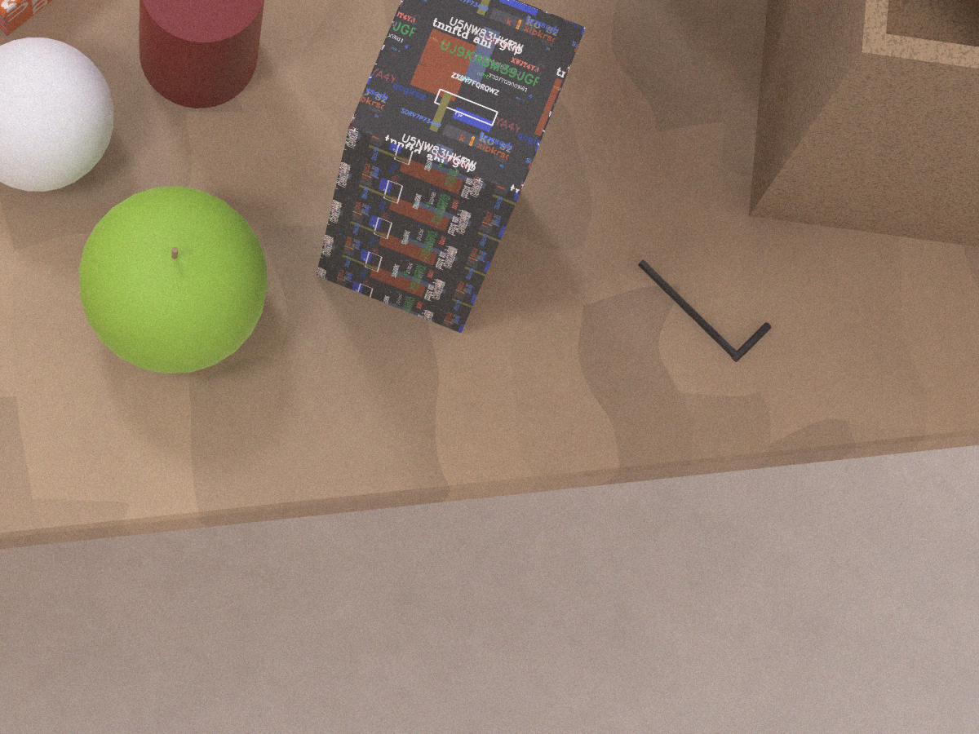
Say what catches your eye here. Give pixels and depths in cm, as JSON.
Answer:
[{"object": "hex key", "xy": [702, 321], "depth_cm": 134.8}]

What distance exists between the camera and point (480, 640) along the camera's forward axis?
2220 millimetres

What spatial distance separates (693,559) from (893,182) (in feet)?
3.217

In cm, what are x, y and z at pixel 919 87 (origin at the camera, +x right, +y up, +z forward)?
(16.9, 11.0, 118.4)

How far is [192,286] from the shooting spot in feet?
4.112

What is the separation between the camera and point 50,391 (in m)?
1.310

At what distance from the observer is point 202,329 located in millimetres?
1260

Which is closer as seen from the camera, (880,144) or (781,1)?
(880,144)

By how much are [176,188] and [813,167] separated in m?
0.273

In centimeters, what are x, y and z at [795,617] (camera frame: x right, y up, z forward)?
(22.9, -18.8, 225.1)

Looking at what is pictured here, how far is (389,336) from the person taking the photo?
1.333 metres

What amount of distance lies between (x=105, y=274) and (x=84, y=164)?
0.061 metres

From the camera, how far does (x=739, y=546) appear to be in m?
2.260

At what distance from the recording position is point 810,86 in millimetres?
1253

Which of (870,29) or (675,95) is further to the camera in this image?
(675,95)

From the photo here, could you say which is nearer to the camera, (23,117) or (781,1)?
(23,117)

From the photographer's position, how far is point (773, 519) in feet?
7.439

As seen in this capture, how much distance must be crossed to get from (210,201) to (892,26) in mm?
339
